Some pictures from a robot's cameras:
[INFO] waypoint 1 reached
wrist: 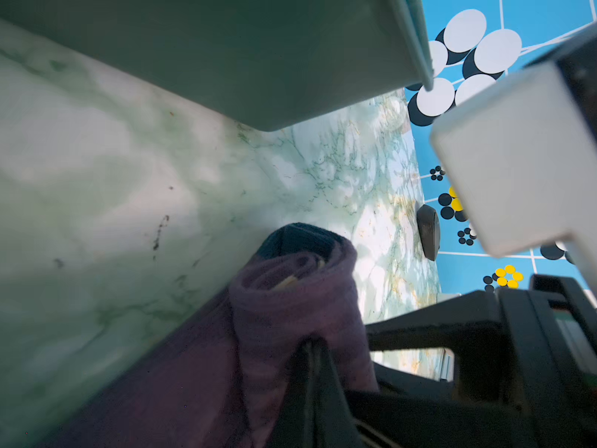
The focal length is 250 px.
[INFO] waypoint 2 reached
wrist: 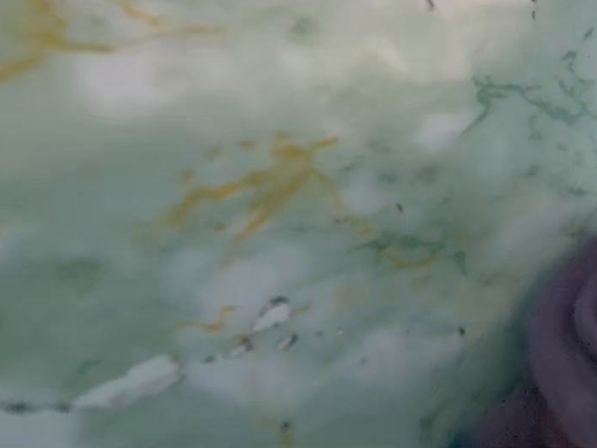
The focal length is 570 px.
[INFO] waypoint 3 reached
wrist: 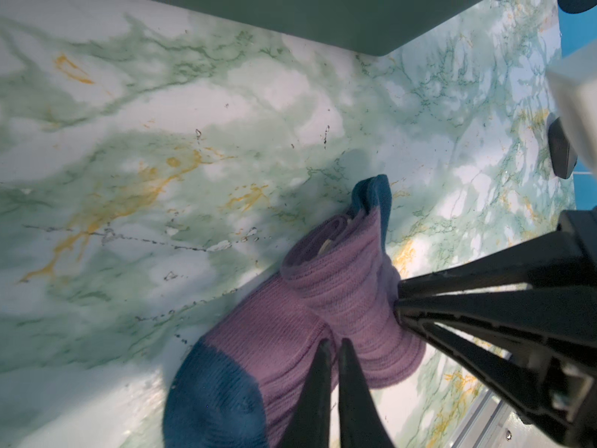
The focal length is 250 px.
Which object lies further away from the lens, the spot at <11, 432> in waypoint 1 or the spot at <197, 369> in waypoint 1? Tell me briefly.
Probably the spot at <197, 369> in waypoint 1.
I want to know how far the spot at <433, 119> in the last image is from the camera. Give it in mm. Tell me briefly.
It's roughly 209 mm from the lens.
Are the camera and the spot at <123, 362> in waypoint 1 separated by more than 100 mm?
nope
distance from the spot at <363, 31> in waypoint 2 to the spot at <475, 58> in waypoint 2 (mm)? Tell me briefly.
approx 21 mm
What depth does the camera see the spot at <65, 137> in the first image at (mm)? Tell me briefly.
Looks like 71 mm.
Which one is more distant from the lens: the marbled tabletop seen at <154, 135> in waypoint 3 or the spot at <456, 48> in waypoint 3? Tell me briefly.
the spot at <456, 48> in waypoint 3
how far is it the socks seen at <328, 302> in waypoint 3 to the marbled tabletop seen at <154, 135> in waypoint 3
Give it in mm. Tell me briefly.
Somewhere around 107 mm.
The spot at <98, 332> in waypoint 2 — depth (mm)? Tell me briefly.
It's roughly 87 mm from the lens.
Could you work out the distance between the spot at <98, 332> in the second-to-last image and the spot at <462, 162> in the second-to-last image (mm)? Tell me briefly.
Looks like 56 mm.
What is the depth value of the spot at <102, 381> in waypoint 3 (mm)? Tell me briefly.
I'd say 119 mm.
